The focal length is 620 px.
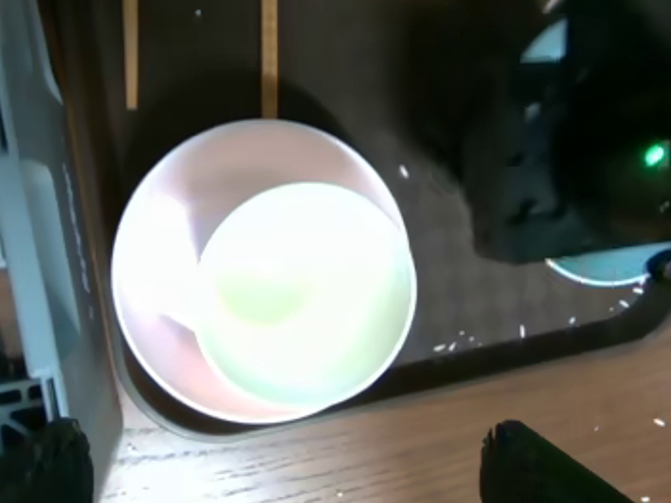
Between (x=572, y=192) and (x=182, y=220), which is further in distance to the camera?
(x=182, y=220)

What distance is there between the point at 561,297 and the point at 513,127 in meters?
0.164

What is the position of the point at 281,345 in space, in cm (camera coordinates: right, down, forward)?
(-1.8, 3.1, 20.6)

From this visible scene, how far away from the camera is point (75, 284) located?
0.724 feet

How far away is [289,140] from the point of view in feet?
0.814

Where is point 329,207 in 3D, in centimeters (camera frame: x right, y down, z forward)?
(-0.2, -1.5, 20.7)

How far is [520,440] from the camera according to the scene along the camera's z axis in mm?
86

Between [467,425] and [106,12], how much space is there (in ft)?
0.871

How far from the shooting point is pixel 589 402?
0.348 meters

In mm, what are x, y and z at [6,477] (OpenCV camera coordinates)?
(-41, 28, 74)

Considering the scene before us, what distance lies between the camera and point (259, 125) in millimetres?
239

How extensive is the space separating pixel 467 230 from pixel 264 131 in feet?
0.418

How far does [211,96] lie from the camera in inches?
10.97

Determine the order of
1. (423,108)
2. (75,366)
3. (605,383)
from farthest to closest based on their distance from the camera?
(605,383)
(423,108)
(75,366)

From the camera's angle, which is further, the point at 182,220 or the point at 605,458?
the point at 605,458

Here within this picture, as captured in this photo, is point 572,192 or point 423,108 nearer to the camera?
point 572,192

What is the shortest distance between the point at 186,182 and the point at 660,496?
1.030ft

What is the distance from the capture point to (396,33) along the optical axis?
30.4 cm

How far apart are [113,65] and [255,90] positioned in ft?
0.211

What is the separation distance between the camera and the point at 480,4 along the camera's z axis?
0.317 metres

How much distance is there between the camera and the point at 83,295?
0.773ft

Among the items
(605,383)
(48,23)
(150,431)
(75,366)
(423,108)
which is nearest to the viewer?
(75,366)

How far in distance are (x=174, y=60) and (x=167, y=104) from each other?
2.0 centimetres
